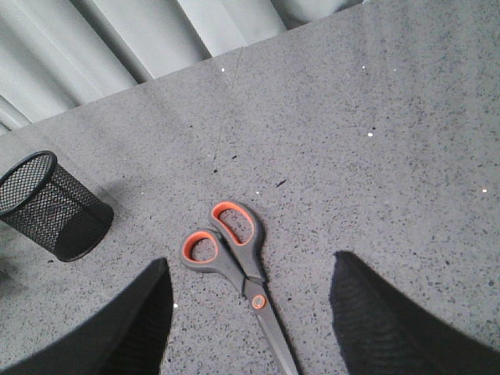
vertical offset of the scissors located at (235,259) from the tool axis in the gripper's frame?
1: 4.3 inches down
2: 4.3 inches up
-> 1
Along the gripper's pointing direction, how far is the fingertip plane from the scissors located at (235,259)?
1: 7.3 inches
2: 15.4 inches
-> 1
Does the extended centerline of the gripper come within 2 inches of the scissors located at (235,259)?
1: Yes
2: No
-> 2
